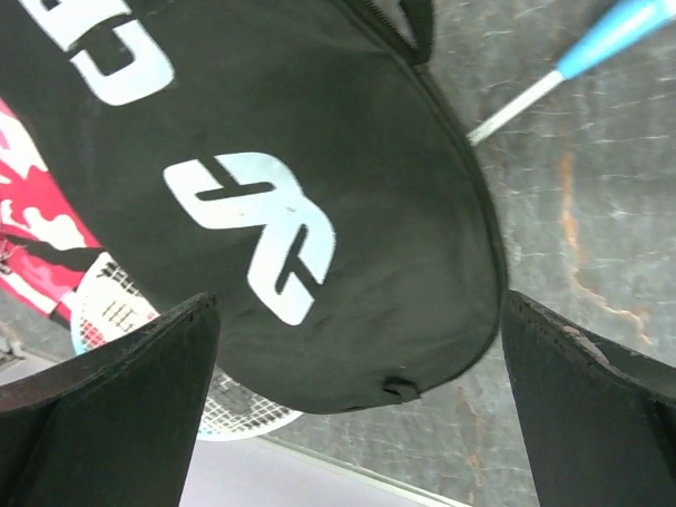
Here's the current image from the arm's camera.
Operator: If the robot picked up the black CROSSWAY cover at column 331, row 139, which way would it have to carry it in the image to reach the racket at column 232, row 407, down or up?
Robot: Down
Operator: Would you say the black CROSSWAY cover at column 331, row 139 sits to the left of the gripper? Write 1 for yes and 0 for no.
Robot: 1
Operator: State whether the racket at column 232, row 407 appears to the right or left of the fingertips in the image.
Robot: Left
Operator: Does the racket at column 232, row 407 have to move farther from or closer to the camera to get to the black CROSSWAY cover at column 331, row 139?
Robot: Closer
